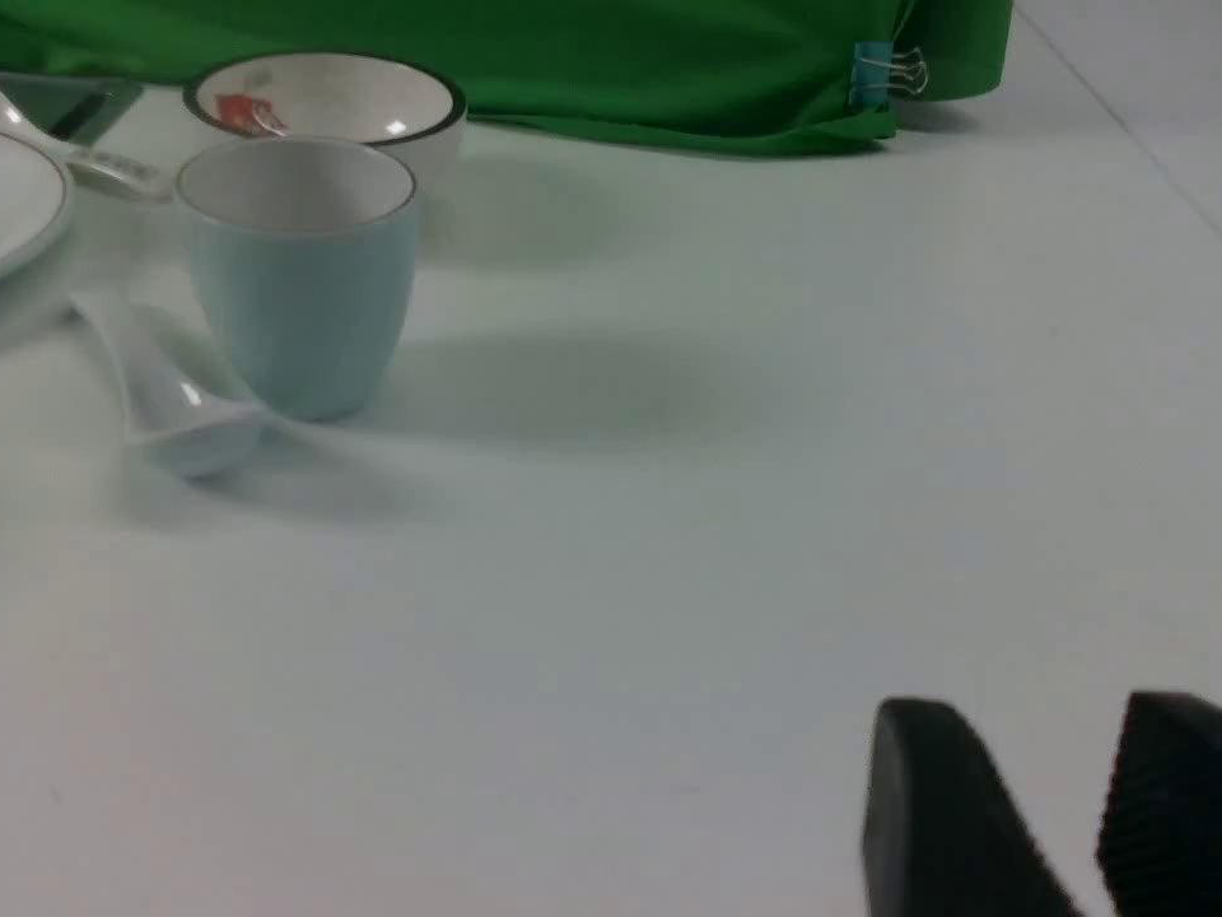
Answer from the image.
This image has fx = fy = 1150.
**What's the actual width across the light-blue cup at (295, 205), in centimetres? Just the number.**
6.6

